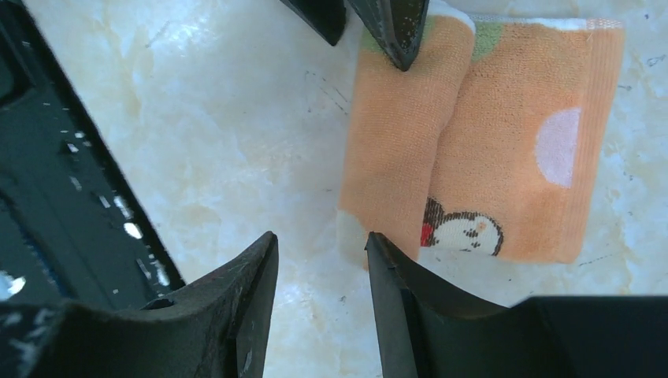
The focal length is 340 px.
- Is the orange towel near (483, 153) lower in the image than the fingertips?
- No.
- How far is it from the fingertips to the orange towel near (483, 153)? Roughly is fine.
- Approximately 0.10 m.
